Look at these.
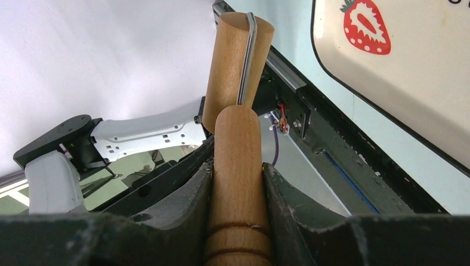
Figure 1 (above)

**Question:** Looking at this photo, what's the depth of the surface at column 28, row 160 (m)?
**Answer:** 0.402 m

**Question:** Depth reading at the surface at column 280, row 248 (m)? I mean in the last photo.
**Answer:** 0.088 m

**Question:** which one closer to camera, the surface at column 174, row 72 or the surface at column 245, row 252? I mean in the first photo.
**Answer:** The surface at column 245, row 252

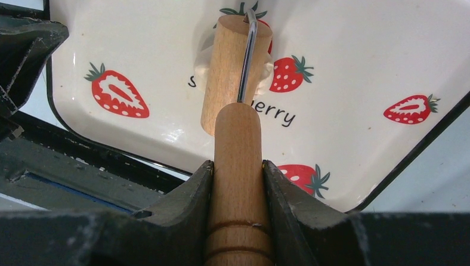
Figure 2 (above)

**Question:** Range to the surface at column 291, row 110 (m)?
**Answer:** 0.244 m

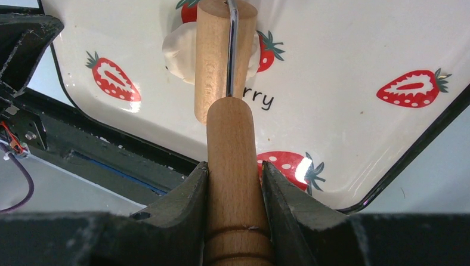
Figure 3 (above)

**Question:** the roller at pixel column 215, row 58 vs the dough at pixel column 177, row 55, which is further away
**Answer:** The dough

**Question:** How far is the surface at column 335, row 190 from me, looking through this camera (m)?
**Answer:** 0.269 m

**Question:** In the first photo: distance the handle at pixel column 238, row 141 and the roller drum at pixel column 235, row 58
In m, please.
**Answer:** 0.071 m

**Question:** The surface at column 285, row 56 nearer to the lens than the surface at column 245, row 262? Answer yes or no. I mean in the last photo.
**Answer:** No

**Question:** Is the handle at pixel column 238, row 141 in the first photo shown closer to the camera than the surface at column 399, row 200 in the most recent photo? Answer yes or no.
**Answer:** Yes

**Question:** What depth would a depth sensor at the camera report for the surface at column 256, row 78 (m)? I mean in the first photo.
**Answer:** 0.194 m

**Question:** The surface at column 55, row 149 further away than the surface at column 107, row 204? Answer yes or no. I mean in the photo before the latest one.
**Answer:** No

